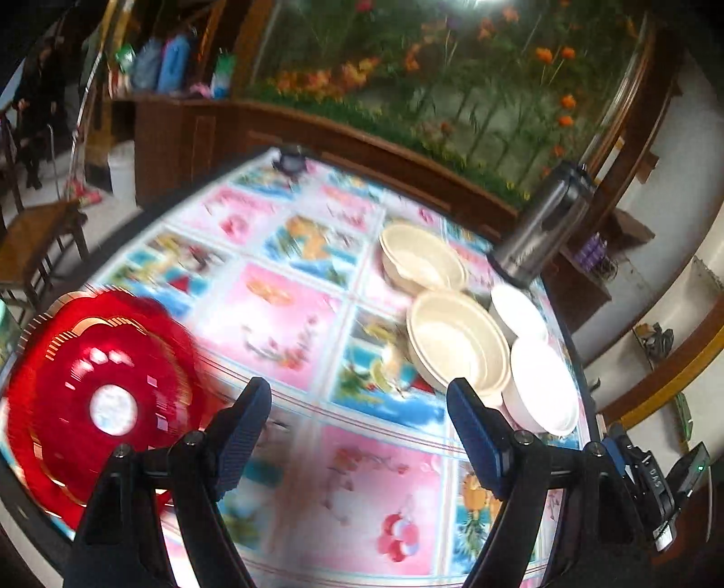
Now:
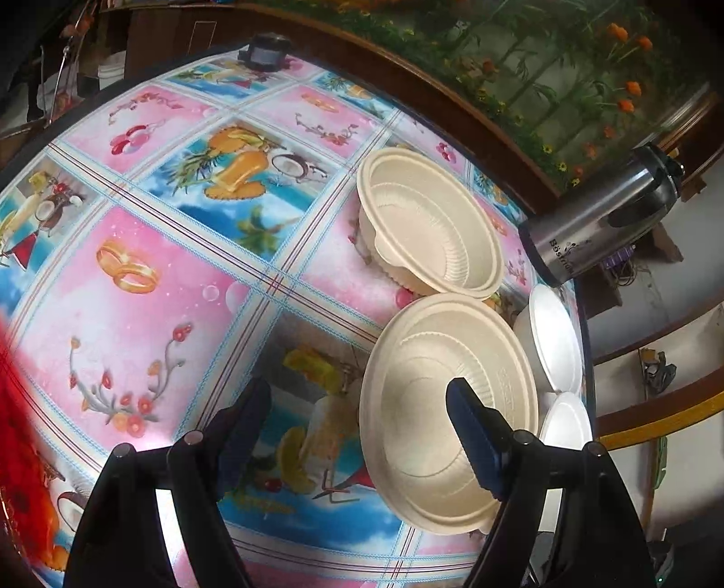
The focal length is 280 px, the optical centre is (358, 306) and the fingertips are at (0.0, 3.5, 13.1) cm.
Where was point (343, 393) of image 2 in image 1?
[396, 344]
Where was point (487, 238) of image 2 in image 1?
[456, 263]
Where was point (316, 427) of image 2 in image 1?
[387, 359]
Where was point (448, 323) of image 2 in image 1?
[440, 305]
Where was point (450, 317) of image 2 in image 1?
[441, 301]
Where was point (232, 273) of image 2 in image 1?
[330, 294]
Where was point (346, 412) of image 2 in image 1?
[399, 352]
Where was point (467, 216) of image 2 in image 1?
[443, 254]
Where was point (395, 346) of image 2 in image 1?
[416, 316]
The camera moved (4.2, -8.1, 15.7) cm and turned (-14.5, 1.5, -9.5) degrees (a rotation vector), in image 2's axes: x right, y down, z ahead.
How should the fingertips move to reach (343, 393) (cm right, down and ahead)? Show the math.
Match in image 1: (396, 344)
Lens distortion: small
With the camera's turn undone = (396, 344) rotated by (14.5, -1.5, 9.5) degrees = (388, 278)
Disparity in y = 278 - 393 = -115 px
Pixels from centre = 278 - 306 = -28 px
Depth = (focal length × move down - pixels from centre × move ahead) / disparity = (280 × (-8.1) - (-28) × 15.7) / (-115) = (-2268 - (-439.6)) / (-115) = -1828.4 / (-115) = 15.9 cm
Right of the camera ≈ -0.9 cm
Down from the camera ≈ 5.1 cm
Offset = (right, down, depth) - fingertips = (-0.9, 5.1, 15.9) - (0.0, 3.5, 13.1) = (-0.9, 1.6, 2.8) cm
Would closing now pinch that exact spot? no
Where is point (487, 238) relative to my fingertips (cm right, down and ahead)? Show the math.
Match in image 1: (456, 263)
Lens distortion: too large to triangulate
Depth by eye ≈ 23.0 cm
Right of the camera ≈ 11.7 cm
Down from the camera ≈ -6.2 cm
Offset = (right, down, depth) - fingertips = (11.7, -6.2, 23.0) - (0.0, 3.5, 13.1) = (11.7, -9.7, 9.9) cm
Would closing now pinch that exact spot? no
